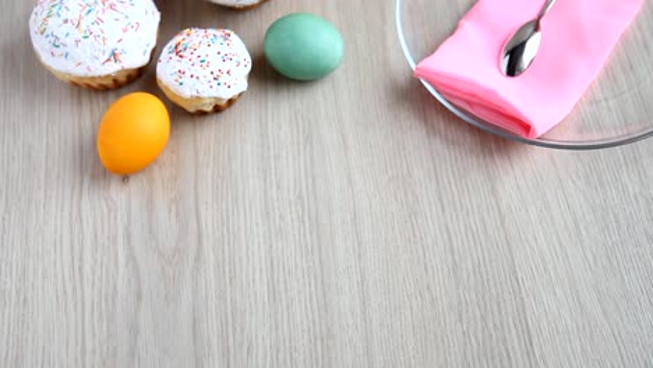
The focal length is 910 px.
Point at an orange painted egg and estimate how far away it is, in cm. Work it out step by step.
Location: (133, 133)
Endpoints: (110, 170), (155, 96)
Span in the image = sqrt((155 - 110)^2 + (170 - 96)^2) = 87 px
Real span ≈ 5.8 cm
Distance = focal length * real span / span in the image = 910 * 5.8 / 87 = 60.7 cm
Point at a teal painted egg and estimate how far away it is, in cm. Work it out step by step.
Location: (303, 46)
Endpoints: (265, 41), (343, 53)
Span in the image = sqrt((343 - 265)^2 + (53 - 41)^2) = 79 px
Real span ≈ 5.5 cm
Distance = focal length * real span / span in the image = 910 * 5.5 / 79 = 63.4 cm
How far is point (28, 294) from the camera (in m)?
0.601
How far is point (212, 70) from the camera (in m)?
0.619
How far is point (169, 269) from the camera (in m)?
0.604
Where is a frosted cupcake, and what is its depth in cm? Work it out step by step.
Location: (204, 70)
Endpoints: (156, 78), (250, 60)
Span in the image = sqrt((250 - 156)^2 + (78 - 60)^2) = 96 px
Real span ≈ 6.5 cm
Distance = focal length * real span / span in the image = 910 * 6.5 / 96 = 61.6 cm
